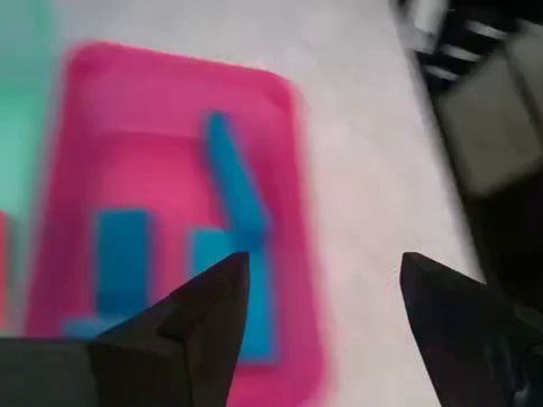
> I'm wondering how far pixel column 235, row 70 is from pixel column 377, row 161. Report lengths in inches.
approximately 5.9 in
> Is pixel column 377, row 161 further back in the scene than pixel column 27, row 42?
yep
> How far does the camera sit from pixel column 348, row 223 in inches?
approximately 10.8 in
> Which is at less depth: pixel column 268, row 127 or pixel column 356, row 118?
pixel column 268, row 127
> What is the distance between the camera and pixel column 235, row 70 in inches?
approximately 8.4 in
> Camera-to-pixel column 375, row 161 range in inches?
approximately 12.1 in
